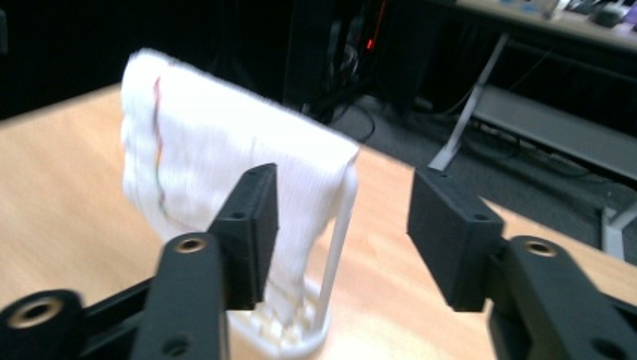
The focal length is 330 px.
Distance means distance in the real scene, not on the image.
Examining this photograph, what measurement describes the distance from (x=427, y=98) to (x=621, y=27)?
1.084 metres

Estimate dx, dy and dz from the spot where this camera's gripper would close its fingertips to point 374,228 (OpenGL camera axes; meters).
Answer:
(0.057, -0.050, -0.266)

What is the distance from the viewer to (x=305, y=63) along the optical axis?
5.235 ft

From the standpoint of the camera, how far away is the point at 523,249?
66 millimetres

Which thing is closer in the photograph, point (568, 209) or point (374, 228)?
point (374, 228)

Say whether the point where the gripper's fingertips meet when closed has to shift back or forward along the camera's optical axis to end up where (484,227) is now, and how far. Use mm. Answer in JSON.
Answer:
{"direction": "back", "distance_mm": 42}

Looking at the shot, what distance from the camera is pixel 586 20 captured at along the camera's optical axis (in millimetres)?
952

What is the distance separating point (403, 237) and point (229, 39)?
1334mm

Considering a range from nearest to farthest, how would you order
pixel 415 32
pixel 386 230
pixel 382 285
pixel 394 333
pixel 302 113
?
pixel 394 333, pixel 382 285, pixel 386 230, pixel 415 32, pixel 302 113

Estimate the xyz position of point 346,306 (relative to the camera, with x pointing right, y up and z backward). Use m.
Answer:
(0.026, -0.117, -0.300)

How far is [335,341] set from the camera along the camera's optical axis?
27.5 centimetres

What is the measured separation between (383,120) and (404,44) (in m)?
0.422

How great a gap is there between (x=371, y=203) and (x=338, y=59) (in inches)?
59.60

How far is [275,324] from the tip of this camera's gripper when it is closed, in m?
0.197

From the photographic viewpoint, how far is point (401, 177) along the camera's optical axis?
0.458 meters

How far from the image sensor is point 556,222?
1.392 metres

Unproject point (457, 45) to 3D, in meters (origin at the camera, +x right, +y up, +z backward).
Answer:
(0.754, 0.725, -1.754)

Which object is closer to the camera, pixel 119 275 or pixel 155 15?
pixel 119 275

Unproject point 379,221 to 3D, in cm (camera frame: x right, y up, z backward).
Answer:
(7.3, -4.9, -38.8)

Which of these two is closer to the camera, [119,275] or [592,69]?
[119,275]

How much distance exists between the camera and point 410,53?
1.592 m

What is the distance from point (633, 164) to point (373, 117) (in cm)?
115.1

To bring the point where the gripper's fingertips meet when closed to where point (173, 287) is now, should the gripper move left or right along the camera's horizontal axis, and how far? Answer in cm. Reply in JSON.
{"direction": "left", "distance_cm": 3.4}

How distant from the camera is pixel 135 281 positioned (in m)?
0.295

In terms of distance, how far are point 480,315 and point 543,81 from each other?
1703mm

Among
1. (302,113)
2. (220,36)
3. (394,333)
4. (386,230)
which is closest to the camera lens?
(394,333)

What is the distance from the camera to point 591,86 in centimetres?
151.1
